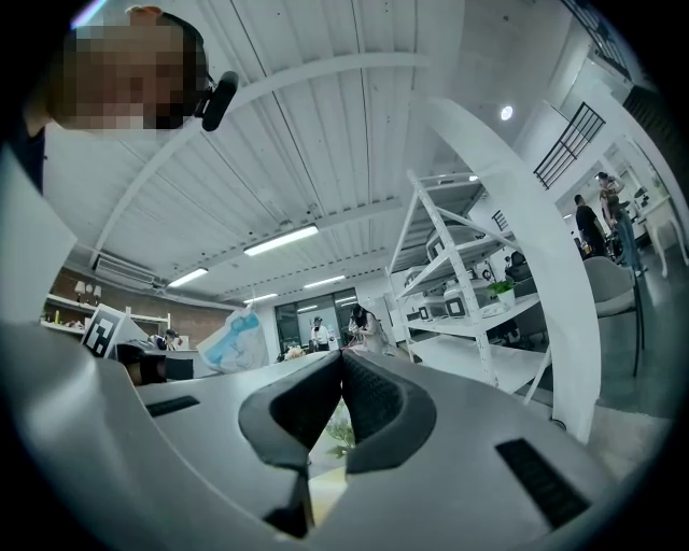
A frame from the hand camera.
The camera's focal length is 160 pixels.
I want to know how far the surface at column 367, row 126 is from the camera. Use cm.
About 132.4 centimeters.
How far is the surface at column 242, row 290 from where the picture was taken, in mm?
About 4550 millimeters.
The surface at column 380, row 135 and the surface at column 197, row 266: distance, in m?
4.059 meters or so.
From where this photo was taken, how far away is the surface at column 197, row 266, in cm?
282.4 centimeters.
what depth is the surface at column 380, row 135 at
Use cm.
Maybe 143.6 centimeters.
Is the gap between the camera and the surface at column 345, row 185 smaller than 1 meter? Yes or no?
no
